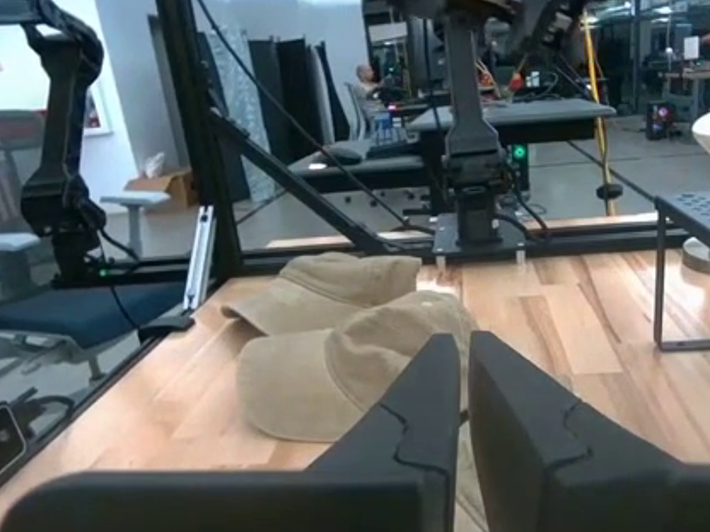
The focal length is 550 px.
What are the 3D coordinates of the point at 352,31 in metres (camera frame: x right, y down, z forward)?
(-0.009, -1.798, 4.247)

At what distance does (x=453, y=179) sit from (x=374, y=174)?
0.537 metres

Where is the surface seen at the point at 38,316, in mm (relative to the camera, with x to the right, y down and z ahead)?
(-872, 140, 1626)

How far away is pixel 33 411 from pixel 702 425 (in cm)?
50.9

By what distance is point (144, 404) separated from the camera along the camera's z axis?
1.670ft

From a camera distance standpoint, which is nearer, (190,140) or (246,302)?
(246,302)

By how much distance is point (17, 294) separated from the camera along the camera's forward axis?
1.763m

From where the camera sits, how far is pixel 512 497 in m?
0.073

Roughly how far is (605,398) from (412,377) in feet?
1.279

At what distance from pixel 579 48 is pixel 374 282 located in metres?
0.307

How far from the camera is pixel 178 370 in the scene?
0.566m

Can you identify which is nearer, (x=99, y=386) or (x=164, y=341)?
(x=99, y=386)

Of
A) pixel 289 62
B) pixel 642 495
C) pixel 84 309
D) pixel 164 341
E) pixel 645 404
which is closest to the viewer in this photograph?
pixel 642 495

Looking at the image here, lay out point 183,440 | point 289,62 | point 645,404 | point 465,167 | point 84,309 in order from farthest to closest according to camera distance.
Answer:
point 289,62, point 84,309, point 465,167, point 183,440, point 645,404

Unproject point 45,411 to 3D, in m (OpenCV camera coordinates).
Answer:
(-0.257, 0.122, 0.490)

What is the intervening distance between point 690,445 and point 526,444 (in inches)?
14.17

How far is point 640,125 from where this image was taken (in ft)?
13.781

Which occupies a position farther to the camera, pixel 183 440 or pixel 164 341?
pixel 164 341

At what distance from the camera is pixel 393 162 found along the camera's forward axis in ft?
4.110

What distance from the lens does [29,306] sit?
1698mm

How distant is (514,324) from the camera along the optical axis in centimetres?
55.2

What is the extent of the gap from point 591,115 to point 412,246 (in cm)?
63.0

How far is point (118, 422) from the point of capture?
0.487 m
